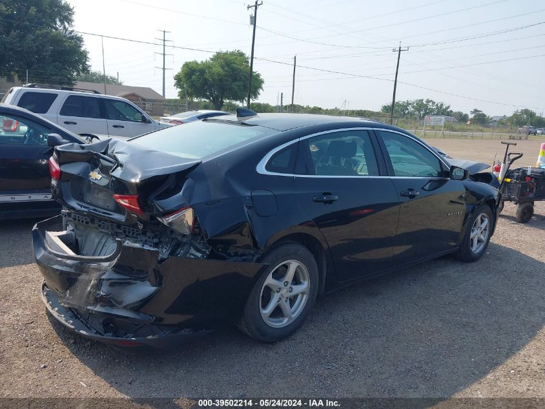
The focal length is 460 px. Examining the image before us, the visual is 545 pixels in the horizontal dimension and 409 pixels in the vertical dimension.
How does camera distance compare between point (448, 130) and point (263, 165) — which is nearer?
point (263, 165)

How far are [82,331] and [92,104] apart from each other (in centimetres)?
933

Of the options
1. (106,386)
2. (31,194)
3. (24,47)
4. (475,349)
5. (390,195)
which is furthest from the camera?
(24,47)

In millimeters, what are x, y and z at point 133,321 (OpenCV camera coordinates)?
(-864, 729, 2837)

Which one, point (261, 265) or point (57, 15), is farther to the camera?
point (57, 15)

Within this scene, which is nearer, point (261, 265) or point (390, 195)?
point (261, 265)

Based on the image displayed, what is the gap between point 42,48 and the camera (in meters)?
40.3

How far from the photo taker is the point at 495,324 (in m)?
4.04

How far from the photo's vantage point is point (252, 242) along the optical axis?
3.12 meters

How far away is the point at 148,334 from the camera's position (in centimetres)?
286

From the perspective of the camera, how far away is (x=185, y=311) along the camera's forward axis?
9.64ft

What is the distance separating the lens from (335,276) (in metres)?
3.89

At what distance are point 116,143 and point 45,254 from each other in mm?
998

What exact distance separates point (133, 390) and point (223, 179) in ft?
4.79

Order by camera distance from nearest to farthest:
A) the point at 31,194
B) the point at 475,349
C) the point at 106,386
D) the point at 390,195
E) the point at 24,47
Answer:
the point at 106,386, the point at 475,349, the point at 390,195, the point at 31,194, the point at 24,47

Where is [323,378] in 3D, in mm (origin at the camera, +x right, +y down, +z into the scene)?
(344, 1180, 3092)

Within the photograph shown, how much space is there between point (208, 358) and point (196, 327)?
374mm

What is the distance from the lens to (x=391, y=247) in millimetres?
4313

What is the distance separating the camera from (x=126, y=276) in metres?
2.93

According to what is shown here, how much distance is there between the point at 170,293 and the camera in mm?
2851

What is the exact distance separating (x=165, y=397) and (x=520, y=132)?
240ft

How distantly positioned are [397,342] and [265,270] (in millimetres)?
1304

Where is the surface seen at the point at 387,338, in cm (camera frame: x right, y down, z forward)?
(94, 109, 370)
